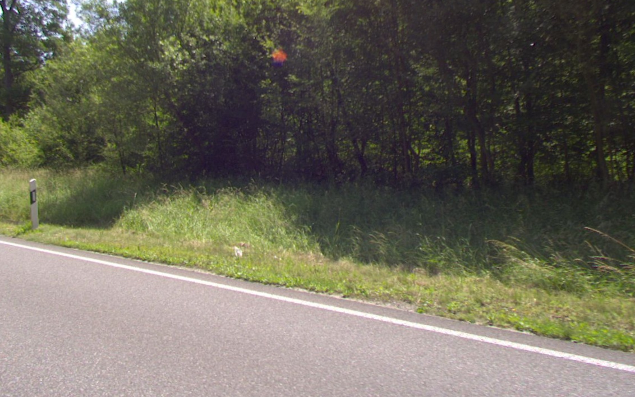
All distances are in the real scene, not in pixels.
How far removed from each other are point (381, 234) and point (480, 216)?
214cm

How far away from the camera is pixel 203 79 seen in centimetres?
1728

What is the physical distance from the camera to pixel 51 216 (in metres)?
15.7

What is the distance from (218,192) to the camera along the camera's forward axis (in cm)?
1489

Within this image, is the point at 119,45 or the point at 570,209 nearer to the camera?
the point at 570,209

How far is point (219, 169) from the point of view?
18.5 metres

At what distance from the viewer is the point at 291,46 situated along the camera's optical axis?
15.9 meters

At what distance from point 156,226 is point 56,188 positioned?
9028 mm

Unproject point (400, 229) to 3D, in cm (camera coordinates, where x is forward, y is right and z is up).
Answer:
(954, 135, -49)

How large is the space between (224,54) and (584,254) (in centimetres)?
1221

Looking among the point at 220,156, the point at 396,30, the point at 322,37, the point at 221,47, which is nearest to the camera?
the point at 396,30

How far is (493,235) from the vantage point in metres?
9.39

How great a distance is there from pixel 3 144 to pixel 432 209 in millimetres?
28743

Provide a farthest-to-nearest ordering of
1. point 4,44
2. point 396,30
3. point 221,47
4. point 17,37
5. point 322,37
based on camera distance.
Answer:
point 17,37
point 4,44
point 221,47
point 322,37
point 396,30

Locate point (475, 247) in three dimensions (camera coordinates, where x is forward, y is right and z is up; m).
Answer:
(8.89, 2.36, -0.71)

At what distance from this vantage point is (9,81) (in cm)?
5402

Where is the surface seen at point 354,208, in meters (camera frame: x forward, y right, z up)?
(10.91, 0.68, -0.17)

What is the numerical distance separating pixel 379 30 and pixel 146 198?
743 cm

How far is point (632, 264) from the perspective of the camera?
748cm

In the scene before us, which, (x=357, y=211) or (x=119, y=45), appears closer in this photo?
(x=357, y=211)

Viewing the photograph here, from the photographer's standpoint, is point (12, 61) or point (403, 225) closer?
point (403, 225)

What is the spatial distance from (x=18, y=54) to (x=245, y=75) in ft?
146

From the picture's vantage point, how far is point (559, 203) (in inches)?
380
